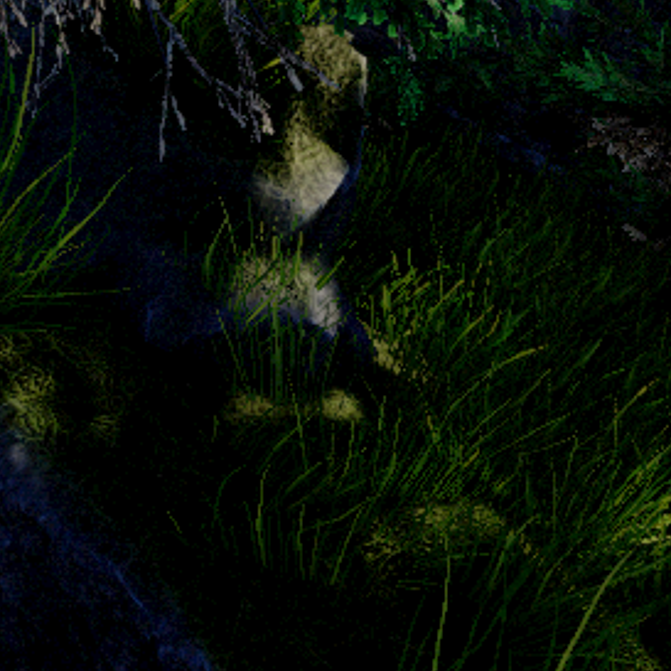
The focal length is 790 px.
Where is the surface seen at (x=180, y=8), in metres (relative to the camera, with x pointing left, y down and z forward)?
(0.69, -1.36, 3.51)

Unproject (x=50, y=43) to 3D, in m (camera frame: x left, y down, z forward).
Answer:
(1.33, -1.31, 3.66)

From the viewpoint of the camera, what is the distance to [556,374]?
167 inches

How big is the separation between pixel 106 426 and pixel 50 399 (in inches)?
7.9

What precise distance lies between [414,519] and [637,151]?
312 cm

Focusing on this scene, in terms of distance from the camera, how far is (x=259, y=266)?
9.78 ft

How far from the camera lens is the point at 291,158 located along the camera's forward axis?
147 inches

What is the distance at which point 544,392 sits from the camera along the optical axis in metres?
4.07

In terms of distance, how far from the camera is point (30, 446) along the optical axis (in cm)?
208

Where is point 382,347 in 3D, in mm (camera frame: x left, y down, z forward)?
(-200, 86, 3950)

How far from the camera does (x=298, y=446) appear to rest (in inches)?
103

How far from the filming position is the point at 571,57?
5.11 m

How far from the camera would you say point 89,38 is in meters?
3.81

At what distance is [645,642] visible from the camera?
2.54 meters
